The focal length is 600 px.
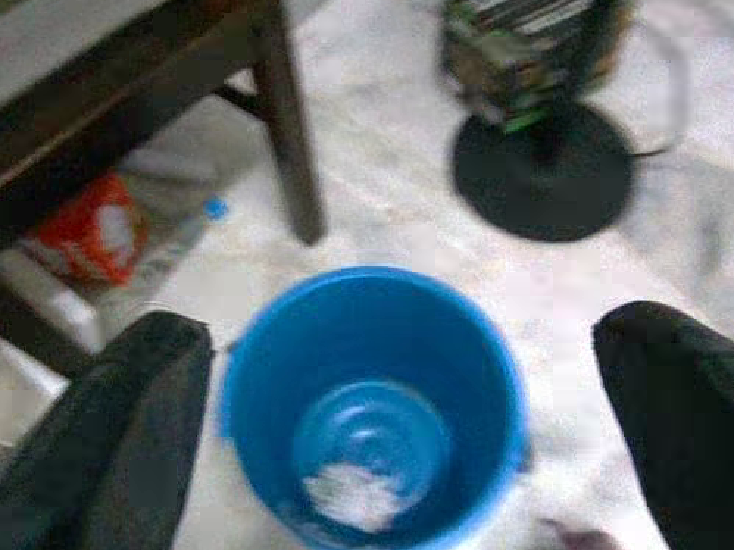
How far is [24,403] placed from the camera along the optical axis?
0.807 metres

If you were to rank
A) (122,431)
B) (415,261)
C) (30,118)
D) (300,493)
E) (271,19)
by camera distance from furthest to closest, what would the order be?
(415,261), (300,493), (271,19), (30,118), (122,431)

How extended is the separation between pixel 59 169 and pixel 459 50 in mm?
643

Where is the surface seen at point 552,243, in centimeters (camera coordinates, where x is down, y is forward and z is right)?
(-4.5, 86.1, 26.7)

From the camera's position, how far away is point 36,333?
1.824 ft

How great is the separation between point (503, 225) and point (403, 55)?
0.379 metres

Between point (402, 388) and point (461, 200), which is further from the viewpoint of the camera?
point (461, 200)

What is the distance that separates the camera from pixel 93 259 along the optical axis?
79.2 centimetres

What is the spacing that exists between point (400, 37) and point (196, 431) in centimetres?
106.4

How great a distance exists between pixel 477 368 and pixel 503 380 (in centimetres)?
6.3

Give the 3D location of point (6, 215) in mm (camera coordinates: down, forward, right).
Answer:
(-44, 443, -270)

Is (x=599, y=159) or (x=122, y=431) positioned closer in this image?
(x=122, y=431)

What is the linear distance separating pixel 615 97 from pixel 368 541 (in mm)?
782

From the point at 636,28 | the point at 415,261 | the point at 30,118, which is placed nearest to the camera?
the point at 30,118

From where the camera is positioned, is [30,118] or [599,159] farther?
[599,159]

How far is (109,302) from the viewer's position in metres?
0.836

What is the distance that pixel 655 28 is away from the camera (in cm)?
104.1

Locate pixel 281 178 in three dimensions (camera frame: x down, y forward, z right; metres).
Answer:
(-0.121, 0.754, -0.108)

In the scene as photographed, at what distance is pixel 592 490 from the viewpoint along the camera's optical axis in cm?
70.2

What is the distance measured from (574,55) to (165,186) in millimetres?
612

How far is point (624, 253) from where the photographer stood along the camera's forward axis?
2.790 feet

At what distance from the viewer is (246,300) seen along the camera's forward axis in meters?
0.838

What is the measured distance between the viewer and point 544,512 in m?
0.694
